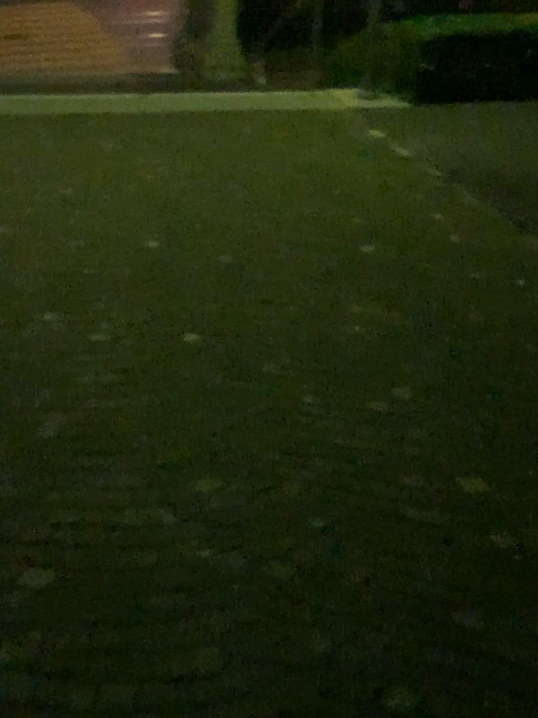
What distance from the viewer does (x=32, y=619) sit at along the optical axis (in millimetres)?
2650

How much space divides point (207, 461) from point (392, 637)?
1.02m

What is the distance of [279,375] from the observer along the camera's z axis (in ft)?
13.2

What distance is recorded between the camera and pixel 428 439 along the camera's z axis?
3629 millimetres

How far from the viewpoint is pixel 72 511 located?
3111 mm

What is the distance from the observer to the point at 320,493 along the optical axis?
3293mm

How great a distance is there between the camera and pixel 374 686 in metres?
2.52

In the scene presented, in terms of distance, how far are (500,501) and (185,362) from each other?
1.48 meters

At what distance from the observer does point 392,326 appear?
14.8 ft

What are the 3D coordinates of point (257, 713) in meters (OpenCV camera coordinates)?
(-0.03, 0.89, 2.41)

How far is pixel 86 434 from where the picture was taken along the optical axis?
3.54m

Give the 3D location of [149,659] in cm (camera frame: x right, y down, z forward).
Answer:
(-32, 81, 255)

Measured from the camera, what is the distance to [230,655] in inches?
102

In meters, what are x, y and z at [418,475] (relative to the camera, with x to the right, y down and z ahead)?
(0.53, 0.41, 3.41)
